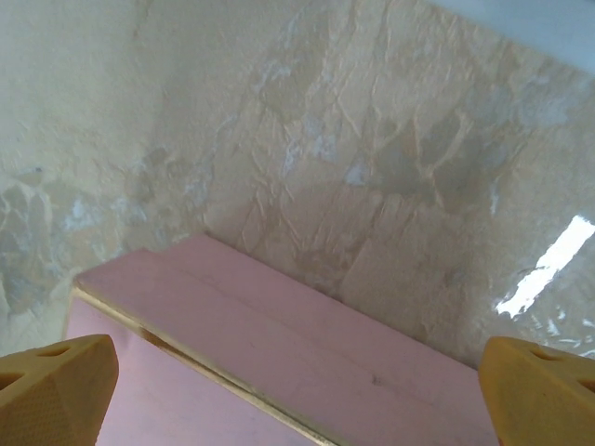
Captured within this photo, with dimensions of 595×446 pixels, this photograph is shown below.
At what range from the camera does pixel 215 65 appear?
15.0 centimetres

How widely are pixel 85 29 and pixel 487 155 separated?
0.179 metres

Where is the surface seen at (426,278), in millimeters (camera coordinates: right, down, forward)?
(51, 23, 143)

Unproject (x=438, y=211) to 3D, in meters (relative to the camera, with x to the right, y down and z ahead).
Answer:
(0.053, -0.004, 0.136)

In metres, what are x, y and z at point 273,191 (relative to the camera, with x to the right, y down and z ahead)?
(-0.009, -0.012, 0.155)

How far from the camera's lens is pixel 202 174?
16.3 cm

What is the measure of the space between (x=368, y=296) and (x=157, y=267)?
0.084m

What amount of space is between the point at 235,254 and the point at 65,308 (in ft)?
0.396

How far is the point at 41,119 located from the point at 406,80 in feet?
0.581

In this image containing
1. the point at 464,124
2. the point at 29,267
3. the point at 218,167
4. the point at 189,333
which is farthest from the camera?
the point at 29,267

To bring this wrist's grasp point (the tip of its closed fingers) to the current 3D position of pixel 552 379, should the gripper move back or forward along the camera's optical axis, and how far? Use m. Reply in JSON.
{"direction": "back", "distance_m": 0.025}

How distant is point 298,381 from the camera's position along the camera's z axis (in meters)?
0.102

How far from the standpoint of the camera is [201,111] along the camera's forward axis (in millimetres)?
156

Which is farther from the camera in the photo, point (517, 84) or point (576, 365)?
point (517, 84)

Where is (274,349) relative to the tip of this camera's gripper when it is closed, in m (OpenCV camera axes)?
(-0.007, 0.005, 0.017)

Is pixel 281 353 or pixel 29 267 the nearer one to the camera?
pixel 281 353

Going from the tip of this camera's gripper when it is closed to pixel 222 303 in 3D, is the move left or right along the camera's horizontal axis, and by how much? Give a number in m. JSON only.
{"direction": "left", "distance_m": 0.025}

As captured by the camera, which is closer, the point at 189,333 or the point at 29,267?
the point at 189,333

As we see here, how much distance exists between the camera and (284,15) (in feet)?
0.452

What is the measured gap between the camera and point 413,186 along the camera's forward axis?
0.450 feet

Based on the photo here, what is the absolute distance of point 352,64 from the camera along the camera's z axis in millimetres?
134

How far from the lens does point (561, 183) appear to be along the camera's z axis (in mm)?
122

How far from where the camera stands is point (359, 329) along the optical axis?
14.0cm

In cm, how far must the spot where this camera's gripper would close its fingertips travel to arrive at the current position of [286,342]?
2.3

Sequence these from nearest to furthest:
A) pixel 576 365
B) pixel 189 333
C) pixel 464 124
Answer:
pixel 576 365, pixel 189 333, pixel 464 124

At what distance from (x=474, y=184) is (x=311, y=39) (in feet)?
0.263

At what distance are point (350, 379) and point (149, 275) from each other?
0.073m
